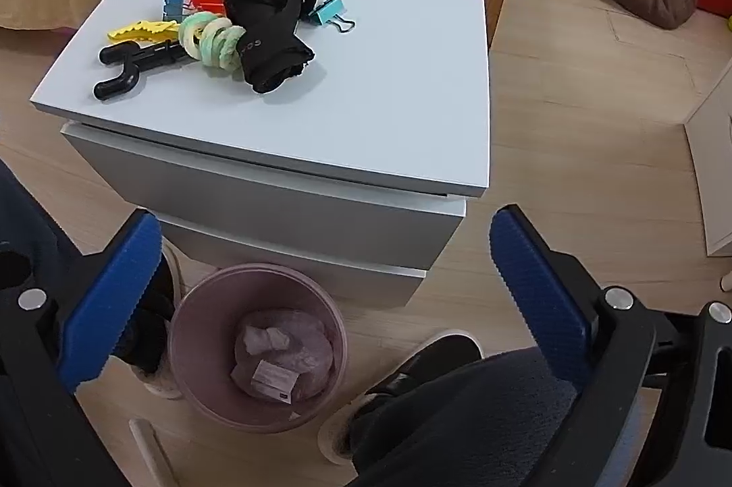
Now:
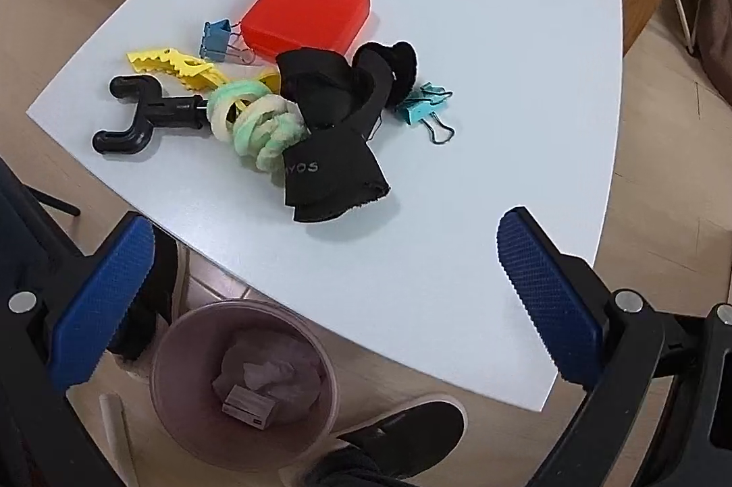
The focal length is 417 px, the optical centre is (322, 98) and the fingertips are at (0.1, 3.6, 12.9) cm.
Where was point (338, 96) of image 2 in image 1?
[265, 8]
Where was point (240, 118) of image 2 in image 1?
[202, 35]
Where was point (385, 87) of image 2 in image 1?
out of view
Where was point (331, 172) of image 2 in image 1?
[269, 42]
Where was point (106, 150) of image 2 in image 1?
[106, 95]
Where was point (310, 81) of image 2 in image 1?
[245, 1]
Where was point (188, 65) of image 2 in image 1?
[156, 26]
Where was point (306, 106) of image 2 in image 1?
[245, 20]
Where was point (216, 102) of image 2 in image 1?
[184, 29]
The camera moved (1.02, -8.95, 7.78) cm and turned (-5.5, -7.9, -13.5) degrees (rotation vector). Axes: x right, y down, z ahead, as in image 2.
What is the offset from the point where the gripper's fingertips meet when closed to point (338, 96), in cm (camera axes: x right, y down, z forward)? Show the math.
Match in image 1: (265, 8)
Lens distortion: small
With the camera's turn undone = (265, 8) rotated by (5.5, 7.9, 13.5) degrees = (349, -38)
Parallax in y = -38 − 96 = -134 px
Pixels from centre = -38 − 98 = -136 px
Depth = (focal length × move down − pixels from centre × move ahead) / parallax = (417 × (-8.95) − (-136) × 7.78) / (-134) = (-3732.15 − (-1058.08)) / (-134) = -2674.07 / (-134) = 20.0 cm
Right of the camera = (x − centre x) × depth / focal length = (338 − 322) × 20.0 / 417 = 0.8 cm
Down from the camera = (y − centre y) × depth / focal length = (96 − 98) × 20.0 / 417 = -0.1 cm
From the fingertips = (right, down, depth) − fingertips = (0.8, -0.1, 20.0) − (0.1, 3.6, 12.9) = (0.7, -3.7, 7.1) cm
Between the fingers? no
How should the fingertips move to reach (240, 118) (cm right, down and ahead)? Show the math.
Match in image 1: (202, 35)
Lens distortion: small
With the camera's turn undone = (202, 35) rotated by (5.5, 7.9, 13.5) degrees = (282, -24)
Parallax in y = -24 − 118 = -142 px
Pixels from centre = -24 − 98 = -122 px
Depth = (focal length × move down − pixels from centre × move ahead) / parallax = (417 × (-8.95) − (-122) × 7.78) / (-142) = (-3732.15 − (-949.16)) / (-142) = -2782.99 / (-142) = 19.6 cm
Right of the camera = (x − centre x) × depth / focal length = (240 − 322) × 19.6 / 417 = -3.9 cm
Down from the camera = (y − centre y) × depth / focal length = (118 − 98) × 19.6 / 417 = 0.9 cm
From the fingertips = (right, down, depth) − fingertips = (-3.9, 0.9, 19.6) − (0.1, 3.6, 12.9) = (-4.0, -2.7, 6.7) cm
Between the fingers? no
